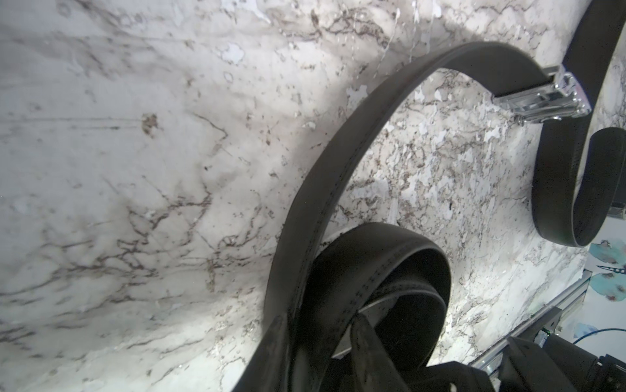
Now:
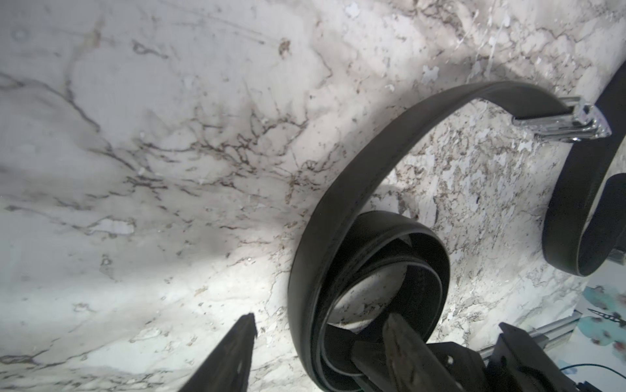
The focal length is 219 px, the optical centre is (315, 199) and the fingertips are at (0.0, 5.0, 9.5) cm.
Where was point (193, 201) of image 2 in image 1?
[78, 334]
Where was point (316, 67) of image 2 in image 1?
[203, 133]
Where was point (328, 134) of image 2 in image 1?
[243, 200]
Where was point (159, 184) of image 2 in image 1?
[21, 333]
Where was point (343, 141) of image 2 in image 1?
[265, 201]
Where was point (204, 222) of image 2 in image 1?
[103, 350]
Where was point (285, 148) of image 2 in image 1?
[189, 234]
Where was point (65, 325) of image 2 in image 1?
out of view
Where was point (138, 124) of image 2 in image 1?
out of view
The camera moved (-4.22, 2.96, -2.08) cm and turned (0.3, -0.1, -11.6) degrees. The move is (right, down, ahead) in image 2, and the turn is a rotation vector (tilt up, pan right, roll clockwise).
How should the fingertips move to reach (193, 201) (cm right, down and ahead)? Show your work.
Match in image 1: (78, 334)
Lens distortion: small
Corrected for the turn = (78, 334) rotated by (-0.3, 0.1, 11.6) degrees = (56, 285)
Parallax in x = 56 - 193 = -137 px
Pixels from centre = 56 - 315 = -259 px
Depth = (focal length * move right - pixels from centre * move ahead) / parallax = (219 * (-4.22) - (-259) * (-2.08)) / (-137) = (-924.18 - 538.72) / (-137) = -1462.9 / (-137) = 10.7 cm
Right of the camera = (x - centre x) * depth / focal length = (193 - 315) * 10.7 / 219 = -6.0 cm
Down from the camera = (y - centre y) * depth / focal length = (201 - 199) * 10.7 / 219 = 0.1 cm
Offset = (right, down, depth) - fingertips = (-6.0, 0.1, 10.7) - (0.0, 5.0, 9.5) = (-6.0, -4.9, 1.2) cm
Would the fingertips close on that exact spot? no
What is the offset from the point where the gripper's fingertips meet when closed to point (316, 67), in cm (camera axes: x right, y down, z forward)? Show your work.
Match in image 1: (203, 133)
Lens distortion: small
Corrected for the turn = (203, 133) rotated by (-0.3, 0.1, 11.6) degrees = (219, 113)
Parallax in x = 219 - 316 = -97 px
Pixels from centre = 219 - 315 = -96 px
Depth = (focal length * move right - pixels from centre * move ahead) / parallax = (219 * (-4.22) - (-96) * (-2.08)) / (-97) = (-924.18 - 199.68) / (-97) = -1123.86 / (-97) = 11.6 cm
Right of the camera ~ 0.0 cm
Down from the camera ~ -6.6 cm
Offset = (right, down, depth) - fingertips = (0.0, -6.6, 11.6) - (0.0, 5.0, 9.5) = (0.0, -11.6, 2.1) cm
Would the fingertips close on that exact spot? no
